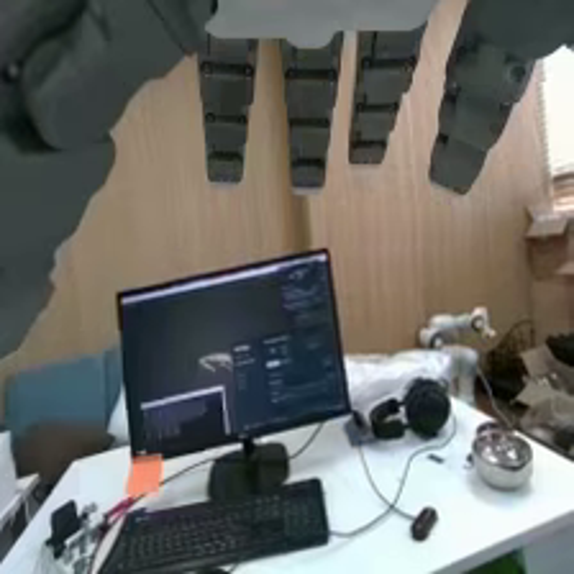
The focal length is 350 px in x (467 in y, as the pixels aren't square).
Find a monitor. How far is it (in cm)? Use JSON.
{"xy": [244, 354], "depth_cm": 88.9}
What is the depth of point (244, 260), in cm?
262.2
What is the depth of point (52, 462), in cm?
169.0
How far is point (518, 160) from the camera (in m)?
3.00
